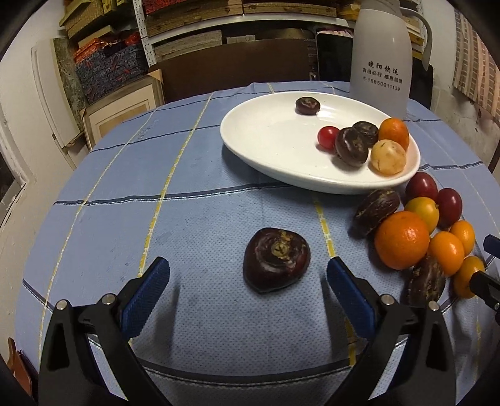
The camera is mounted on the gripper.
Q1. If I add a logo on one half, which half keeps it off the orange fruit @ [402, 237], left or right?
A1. Left

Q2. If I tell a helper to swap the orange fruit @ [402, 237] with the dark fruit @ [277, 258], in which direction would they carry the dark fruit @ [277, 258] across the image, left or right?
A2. Right

